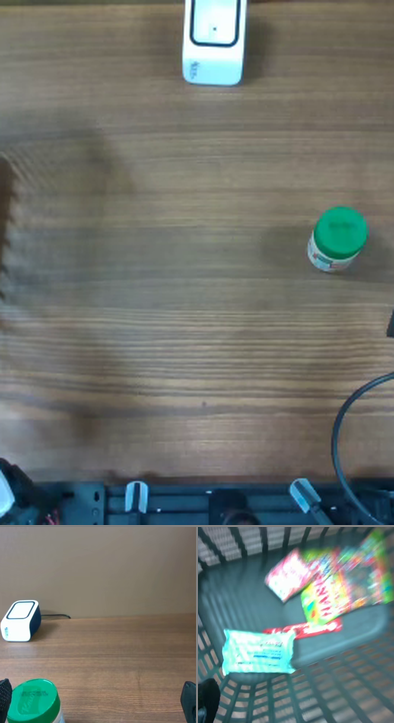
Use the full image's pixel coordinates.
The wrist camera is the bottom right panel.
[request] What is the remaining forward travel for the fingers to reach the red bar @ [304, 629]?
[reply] 23.1 centimetres
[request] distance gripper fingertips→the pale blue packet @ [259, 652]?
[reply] 24.0 centimetres
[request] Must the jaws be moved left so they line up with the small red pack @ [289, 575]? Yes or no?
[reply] yes
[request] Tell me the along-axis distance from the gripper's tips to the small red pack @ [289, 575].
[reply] 24.1 centimetres
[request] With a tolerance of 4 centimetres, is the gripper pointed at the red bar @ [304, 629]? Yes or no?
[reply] no
